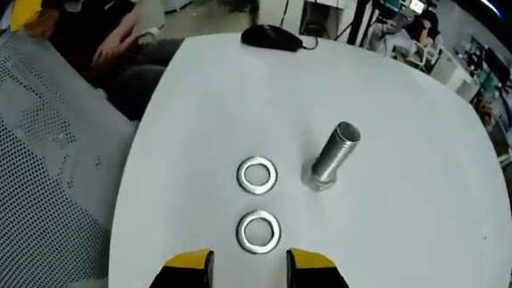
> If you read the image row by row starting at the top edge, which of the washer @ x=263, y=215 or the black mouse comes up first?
the black mouse
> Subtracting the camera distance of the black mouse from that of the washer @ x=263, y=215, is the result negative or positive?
negative
